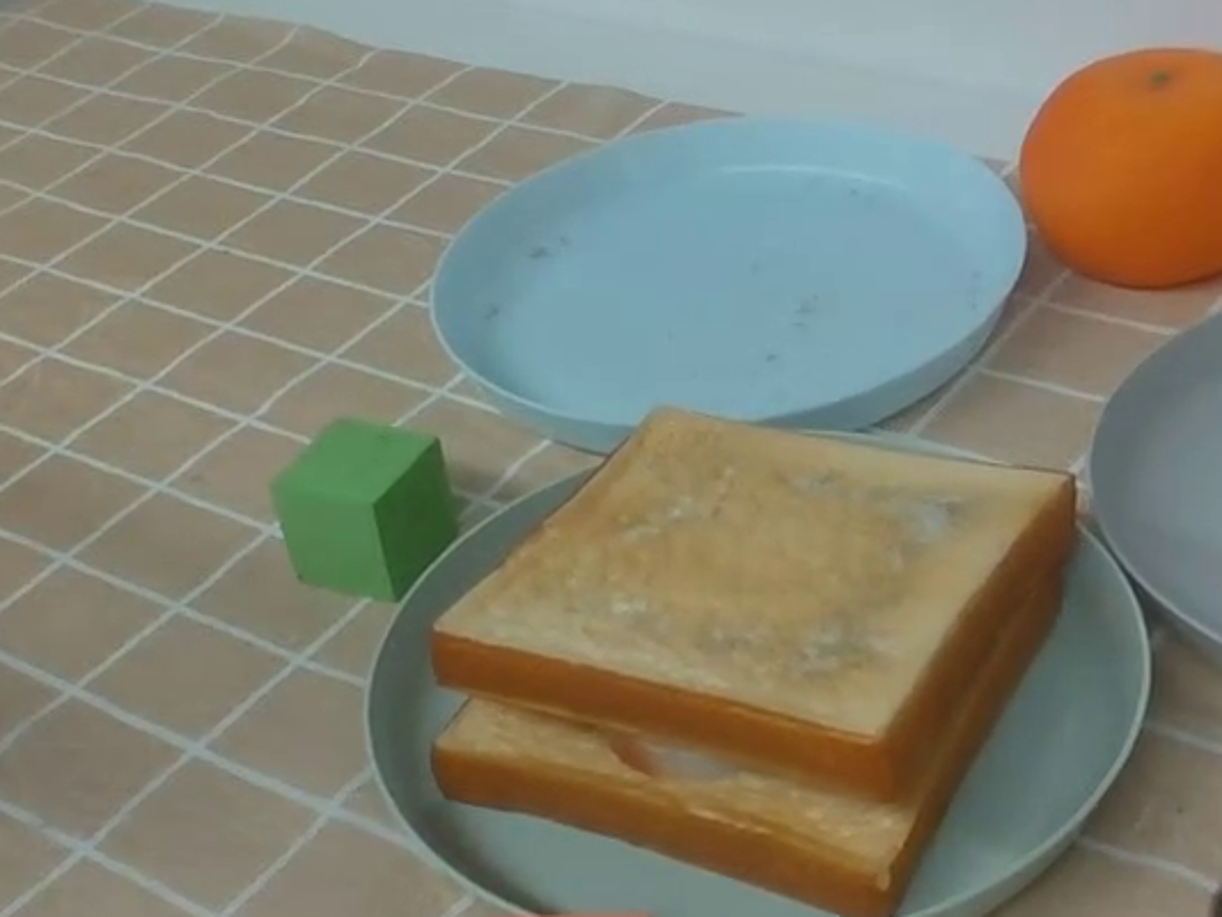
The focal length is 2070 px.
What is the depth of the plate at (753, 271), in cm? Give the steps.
Actual size ≈ 18.6 cm
Edges: (432, 305), (1023, 252)
Size in the image = √((1023 − 432)² + (305 − 252)²) = 593 px
Distance from the camera = focal length × actual size ÷ size in the image = 2070 × 18.6 ÷ 593 = 64.9 cm
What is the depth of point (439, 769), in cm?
49.8
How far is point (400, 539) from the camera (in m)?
0.568
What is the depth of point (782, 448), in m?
0.533
